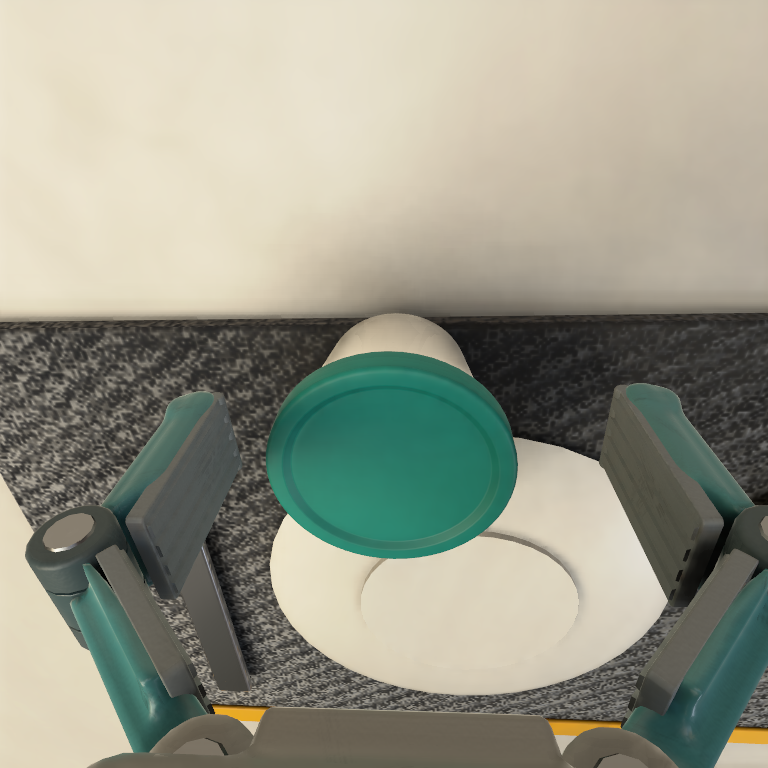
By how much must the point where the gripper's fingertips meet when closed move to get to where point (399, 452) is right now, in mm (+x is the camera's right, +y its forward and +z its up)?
(-4, 6, -8)

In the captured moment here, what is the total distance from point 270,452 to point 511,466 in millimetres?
66

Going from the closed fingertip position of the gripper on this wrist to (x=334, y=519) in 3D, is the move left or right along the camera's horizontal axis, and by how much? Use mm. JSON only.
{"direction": "left", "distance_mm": 23}

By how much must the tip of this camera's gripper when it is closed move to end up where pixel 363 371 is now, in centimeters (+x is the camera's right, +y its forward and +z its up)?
(-1.3, -0.9, 1.4)

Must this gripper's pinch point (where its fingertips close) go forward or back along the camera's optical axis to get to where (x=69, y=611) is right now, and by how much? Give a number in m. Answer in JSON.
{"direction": "back", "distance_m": 0.042}

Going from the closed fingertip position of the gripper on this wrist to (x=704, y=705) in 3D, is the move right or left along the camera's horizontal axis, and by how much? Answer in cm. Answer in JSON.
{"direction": "right", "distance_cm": 3.4}

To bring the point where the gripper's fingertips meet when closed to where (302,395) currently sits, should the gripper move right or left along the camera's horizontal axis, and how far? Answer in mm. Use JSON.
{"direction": "left", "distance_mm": 29}

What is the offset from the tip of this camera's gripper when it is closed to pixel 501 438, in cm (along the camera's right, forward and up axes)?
(2.3, 0.0, -0.3)

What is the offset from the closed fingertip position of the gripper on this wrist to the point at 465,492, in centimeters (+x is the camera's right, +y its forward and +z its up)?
(1.5, 1.3, -2.0)

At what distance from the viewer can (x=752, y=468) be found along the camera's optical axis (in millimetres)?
205

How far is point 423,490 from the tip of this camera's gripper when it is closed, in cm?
2.4

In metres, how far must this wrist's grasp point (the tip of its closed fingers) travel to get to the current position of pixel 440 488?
0.02

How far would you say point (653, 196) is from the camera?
0.16m

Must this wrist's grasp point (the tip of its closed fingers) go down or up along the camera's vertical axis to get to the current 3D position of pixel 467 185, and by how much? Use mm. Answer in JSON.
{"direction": "up", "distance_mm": 73}

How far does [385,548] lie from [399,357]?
0.214 ft

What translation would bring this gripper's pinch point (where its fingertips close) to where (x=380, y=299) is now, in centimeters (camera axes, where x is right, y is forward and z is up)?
(-0.9, 4.9, 4.1)

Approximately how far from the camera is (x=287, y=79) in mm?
150

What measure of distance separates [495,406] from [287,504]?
67 millimetres

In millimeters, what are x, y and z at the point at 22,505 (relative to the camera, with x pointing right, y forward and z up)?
(-168, 242, -57)

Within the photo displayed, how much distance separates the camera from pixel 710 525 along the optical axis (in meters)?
0.09
